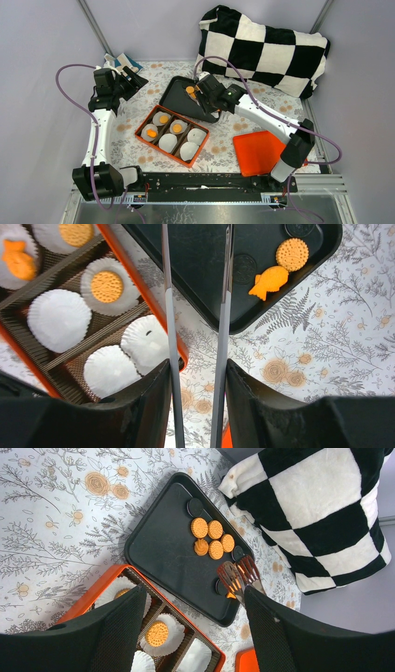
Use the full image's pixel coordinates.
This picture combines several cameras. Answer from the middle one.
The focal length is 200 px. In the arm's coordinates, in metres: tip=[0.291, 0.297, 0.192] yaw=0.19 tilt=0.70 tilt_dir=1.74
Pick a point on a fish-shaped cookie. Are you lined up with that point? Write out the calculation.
Fish-shaped cookie: pixel (268, 281)
Where the gripper would land if lowered vertically: (197, 329)
Gap right in the picture ~ 0.107 m
Gap up in the picture ~ 0.077 m
Picture right, in the arm's axes = (cos(yaw), sin(yaw)) = (cos(0.19), sin(0.19)) = (0.982, 0.189)
Picture up, in the arm's axes = (-sin(yaw), cos(yaw)) = (-0.189, 0.982)
Move = gap right * picture right + gap up * picture up = 0.107 * (0.982, 0.189) + 0.077 * (-0.189, 0.982) = (0.091, 0.096) m
New position = tip + move = (0.291, 0.297) + (0.091, 0.096) = (0.382, 0.393) m
Distance to move = sqrt(0.091**2 + 0.096**2) = 0.132 m
Lined up (within 0.02 m)? 0.132 >= 0.02, so no
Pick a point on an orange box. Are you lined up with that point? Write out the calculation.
Orange box: pixel (140, 289)
Where the gripper would land if lowered vertically: (197, 329)
Gap right in the picture ~ -0.076 m
Gap up in the picture ~ 0.062 m
Picture right, in the arm's axes = (cos(yaw), sin(yaw)) = (cos(0.19), sin(0.19)) = (0.982, 0.189)
Picture up, in the arm's axes = (-sin(yaw), cos(yaw)) = (-0.189, 0.982)
Move = gap right * picture right + gap up * picture up = -0.076 * (0.982, 0.189) + 0.062 * (-0.189, 0.982) = (-0.086, 0.047) m
New position = tip + move = (0.291, 0.297) + (-0.086, 0.047) = (0.205, 0.344) m
Distance to move = sqrt((-0.086)**2 + 0.047**2) = 0.098 m
Lined up (within 0.02 m)? 0.098 >= 0.02, so no
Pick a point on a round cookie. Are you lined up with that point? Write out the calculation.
Round cookie: pixel (292, 254)
Where the gripper would land if lowered vertically: (197, 329)
Gap right in the picture ~ 0.144 m
Gap up in the picture ~ 0.117 m
Picture right, in the arm's axes = (cos(yaw), sin(yaw)) = (cos(0.19), sin(0.19)) = (0.982, 0.189)
Picture up, in the arm's axes = (-sin(yaw), cos(yaw)) = (-0.189, 0.982)
Move = gap right * picture right + gap up * picture up = 0.144 * (0.982, 0.189) + 0.117 * (-0.189, 0.982) = (0.119, 0.142) m
New position = tip + move = (0.291, 0.297) + (0.119, 0.142) = (0.410, 0.439) m
Distance to move = sqrt(0.119**2 + 0.142**2) = 0.185 m
Lined up (within 0.02 m)? 0.185 >= 0.02, so no
